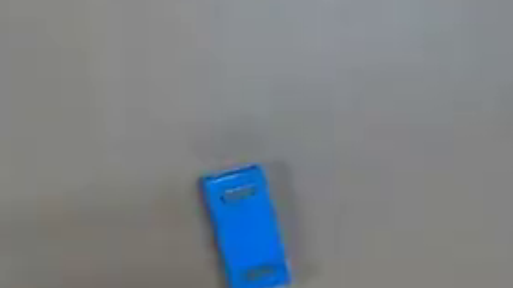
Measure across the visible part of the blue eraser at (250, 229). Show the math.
Actual span ≈ 5.6 cm
Endpoints: (216, 238), (278, 222)
Apparent span = √((278 − 216)² + (238 − 222)²) = 64 px
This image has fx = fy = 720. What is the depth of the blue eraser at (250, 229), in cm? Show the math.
Depth = focal length × actual span ÷ apparent span = 720 × 5.6 ÷ 64 = 63.0 cm
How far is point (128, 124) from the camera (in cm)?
64.8
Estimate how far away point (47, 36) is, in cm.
64.3
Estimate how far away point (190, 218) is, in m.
0.66
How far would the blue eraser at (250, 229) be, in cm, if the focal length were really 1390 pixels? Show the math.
Depth = focal length × actual span ÷ apparent span = 1390 × 5.6 ÷ 64 = 121.6 cm
